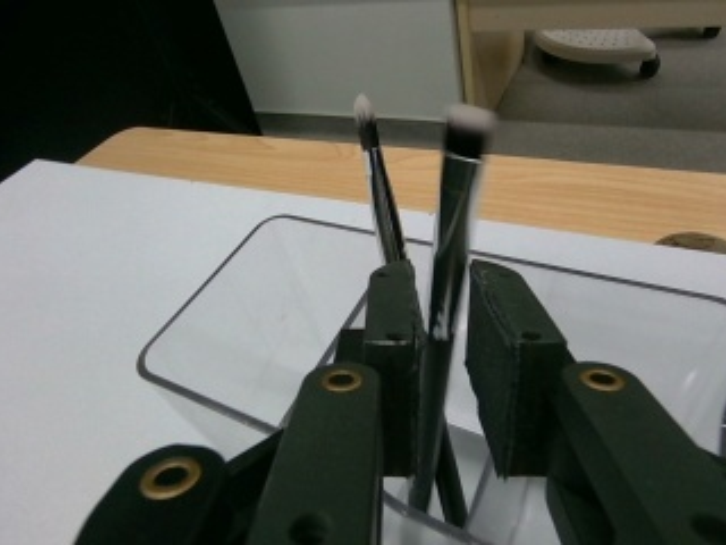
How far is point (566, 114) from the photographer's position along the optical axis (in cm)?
144.5

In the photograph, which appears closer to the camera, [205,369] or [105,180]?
[205,369]

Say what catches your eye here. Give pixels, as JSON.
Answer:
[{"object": "makeup brush", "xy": [452, 239]}]

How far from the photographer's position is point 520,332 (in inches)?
2.96

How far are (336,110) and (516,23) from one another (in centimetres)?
61.3

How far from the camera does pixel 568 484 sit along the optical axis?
68 millimetres

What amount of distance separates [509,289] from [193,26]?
1426mm

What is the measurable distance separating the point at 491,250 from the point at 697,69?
1.68 m

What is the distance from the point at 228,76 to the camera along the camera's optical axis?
1.37 meters

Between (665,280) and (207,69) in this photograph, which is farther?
(207,69)

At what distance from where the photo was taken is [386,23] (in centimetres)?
130.1

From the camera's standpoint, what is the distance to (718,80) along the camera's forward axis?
1.41 meters

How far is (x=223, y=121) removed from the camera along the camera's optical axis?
145.6 cm

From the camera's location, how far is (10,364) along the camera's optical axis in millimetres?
286

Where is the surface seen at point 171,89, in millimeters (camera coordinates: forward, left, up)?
(1419, 536, 514)

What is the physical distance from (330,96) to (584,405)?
5.252ft

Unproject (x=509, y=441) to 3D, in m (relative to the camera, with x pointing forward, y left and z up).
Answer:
(0.078, -0.024, -0.027)

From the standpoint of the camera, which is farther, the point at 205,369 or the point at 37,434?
the point at 37,434
